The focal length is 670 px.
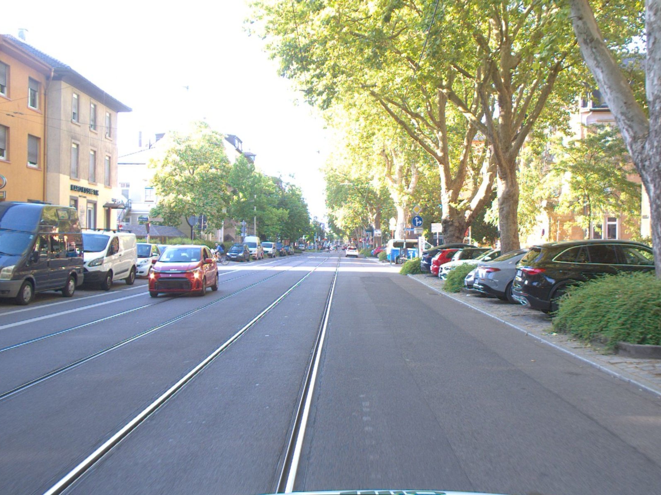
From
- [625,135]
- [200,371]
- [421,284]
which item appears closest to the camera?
[200,371]

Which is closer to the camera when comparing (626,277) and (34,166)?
(626,277)

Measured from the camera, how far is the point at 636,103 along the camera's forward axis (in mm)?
12281

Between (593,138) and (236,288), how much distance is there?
27.0 meters

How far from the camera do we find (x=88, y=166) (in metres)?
39.5

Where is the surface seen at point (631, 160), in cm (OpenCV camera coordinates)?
(557, -154, 1214)

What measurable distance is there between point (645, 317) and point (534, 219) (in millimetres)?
45825

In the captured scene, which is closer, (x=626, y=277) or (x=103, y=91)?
(x=626, y=277)

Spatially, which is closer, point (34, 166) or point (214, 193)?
point (34, 166)

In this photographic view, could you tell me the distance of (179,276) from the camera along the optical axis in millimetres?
19952

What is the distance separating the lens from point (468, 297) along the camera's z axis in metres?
20.8

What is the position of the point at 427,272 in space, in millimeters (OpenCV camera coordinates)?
(5228, 1265, 35844)

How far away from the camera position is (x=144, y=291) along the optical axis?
23885 mm

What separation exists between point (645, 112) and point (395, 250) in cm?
4492

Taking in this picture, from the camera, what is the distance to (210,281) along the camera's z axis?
21099 mm

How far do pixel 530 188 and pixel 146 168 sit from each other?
4013cm

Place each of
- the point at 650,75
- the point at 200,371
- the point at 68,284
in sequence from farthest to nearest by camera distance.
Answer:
the point at 68,284 → the point at 650,75 → the point at 200,371

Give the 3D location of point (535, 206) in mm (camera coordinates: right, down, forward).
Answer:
(16548, -3186, 53249)

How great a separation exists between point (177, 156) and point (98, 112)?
27.4 meters

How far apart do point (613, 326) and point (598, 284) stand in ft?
5.17

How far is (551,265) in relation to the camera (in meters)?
13.8

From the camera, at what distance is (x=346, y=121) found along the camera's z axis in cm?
4044

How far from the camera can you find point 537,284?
45.1 ft
